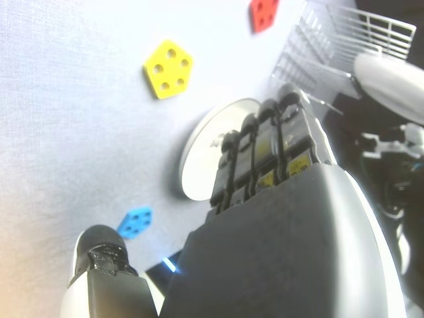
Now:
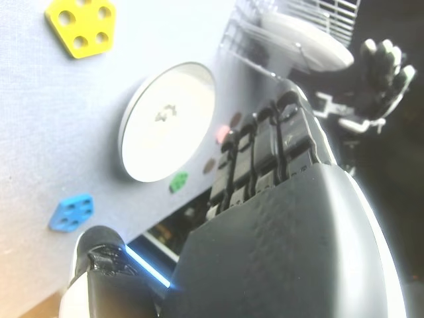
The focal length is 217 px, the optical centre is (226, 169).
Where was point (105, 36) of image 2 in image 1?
[182, 81]
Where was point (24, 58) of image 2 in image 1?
[124, 99]
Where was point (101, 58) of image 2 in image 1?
[176, 97]
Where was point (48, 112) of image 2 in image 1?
[133, 139]
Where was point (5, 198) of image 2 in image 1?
[91, 206]
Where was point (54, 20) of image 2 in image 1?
[149, 71]
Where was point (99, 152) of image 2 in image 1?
[163, 172]
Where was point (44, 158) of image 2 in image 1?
[124, 175]
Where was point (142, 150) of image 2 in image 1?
[196, 172]
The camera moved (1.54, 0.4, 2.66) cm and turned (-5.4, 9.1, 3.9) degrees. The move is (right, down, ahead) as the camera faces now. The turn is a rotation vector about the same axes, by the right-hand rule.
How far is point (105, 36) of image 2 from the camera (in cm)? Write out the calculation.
In image 1: (182, 81)
Lens distortion: small
Corrected for the turn = (182, 81) rotated by (5.4, -9.1, -3.9) degrees = (134, 56)
Shift in x = 134 - 105 = 29 px
Pixels from centre = 134 - 226 = -92 px
Depth = (focal length * move right - pixels from centre * move ahead) / shift = (217 * 1.54 - (-92) * 2.66) / 29 = (334.18 - (-244.72)) / 29 = 578.9 / 29 = 20.0 cm
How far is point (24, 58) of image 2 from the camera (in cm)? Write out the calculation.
In image 1: (124, 99)
Lens distortion: too large to triangulate
Estimated depth ~ 15.4 cm
